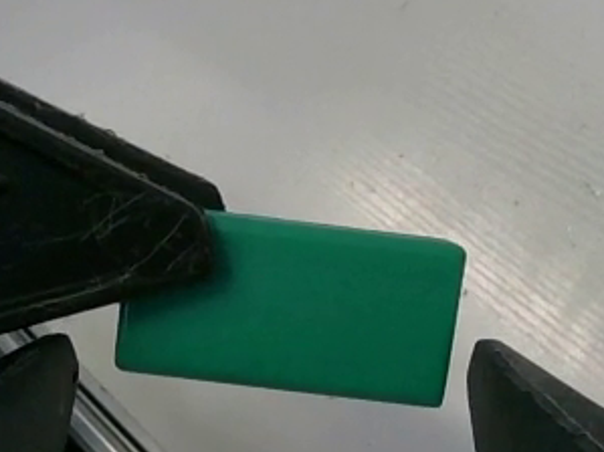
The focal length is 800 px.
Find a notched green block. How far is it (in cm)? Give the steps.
Pixel: (310, 307)
Opposite edges: (171, 291), (454, 326)
Size in pixels = √((454 - 171)² + (326 - 291)²) = 285 px
Physical size ≈ 5.0 cm
Distance = focal length · physical size / size in pixels = 800 · 5.0 / 285 = 14.0 cm
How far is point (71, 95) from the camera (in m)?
0.503
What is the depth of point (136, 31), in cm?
49.5
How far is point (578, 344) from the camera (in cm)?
36.0
